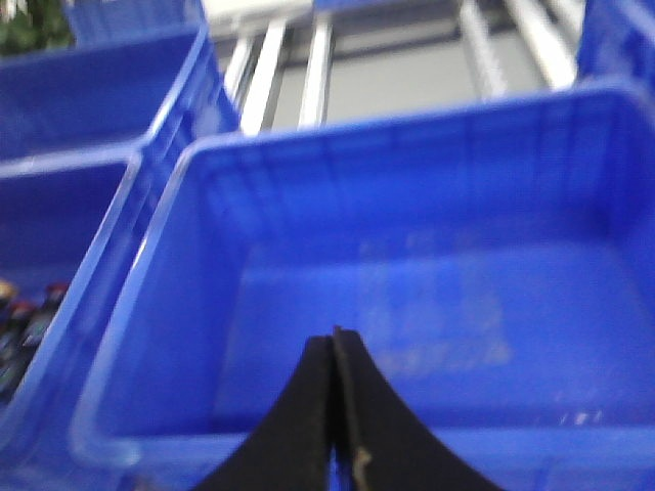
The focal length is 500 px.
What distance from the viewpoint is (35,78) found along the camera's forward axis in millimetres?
842

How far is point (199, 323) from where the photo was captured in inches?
18.74

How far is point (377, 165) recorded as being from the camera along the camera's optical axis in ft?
1.683

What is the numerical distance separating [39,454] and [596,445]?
350 millimetres

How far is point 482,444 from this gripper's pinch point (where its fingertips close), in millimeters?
179

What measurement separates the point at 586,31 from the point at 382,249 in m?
0.419

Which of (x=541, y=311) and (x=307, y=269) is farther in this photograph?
(x=307, y=269)

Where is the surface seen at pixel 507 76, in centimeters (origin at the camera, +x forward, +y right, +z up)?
(87.3, 31.4, 27.1)

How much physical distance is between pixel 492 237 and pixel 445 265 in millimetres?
63

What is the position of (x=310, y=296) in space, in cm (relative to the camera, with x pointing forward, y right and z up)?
(55.5, -1.5, -6.9)

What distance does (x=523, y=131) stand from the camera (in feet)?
1.562

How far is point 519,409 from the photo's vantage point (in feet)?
1.402

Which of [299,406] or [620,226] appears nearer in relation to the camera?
[299,406]

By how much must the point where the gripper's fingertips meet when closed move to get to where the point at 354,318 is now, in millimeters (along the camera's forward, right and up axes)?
(408, 28, -57)

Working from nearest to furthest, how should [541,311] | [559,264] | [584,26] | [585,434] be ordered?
1. [585,434]
2. [541,311]
3. [559,264]
4. [584,26]

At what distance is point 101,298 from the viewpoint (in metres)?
0.417

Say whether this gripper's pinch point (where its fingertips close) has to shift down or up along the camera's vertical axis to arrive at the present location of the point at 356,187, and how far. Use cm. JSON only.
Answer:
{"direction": "up", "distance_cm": 8.1}

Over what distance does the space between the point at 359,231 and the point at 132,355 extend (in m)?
0.298

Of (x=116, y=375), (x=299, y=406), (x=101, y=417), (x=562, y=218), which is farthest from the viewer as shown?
(x=562, y=218)

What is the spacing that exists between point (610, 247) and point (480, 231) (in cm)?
12.6

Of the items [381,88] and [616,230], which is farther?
[381,88]

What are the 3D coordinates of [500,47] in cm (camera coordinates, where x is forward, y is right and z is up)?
(97.4, 33.9, 35.7)

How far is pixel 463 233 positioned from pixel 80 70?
0.666 meters

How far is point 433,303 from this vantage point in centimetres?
51.5

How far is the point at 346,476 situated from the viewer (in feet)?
0.295

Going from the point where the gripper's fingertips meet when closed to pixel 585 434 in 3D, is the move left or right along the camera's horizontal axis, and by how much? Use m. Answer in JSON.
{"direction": "right", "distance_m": 0.126}

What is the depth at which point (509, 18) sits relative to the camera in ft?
3.404
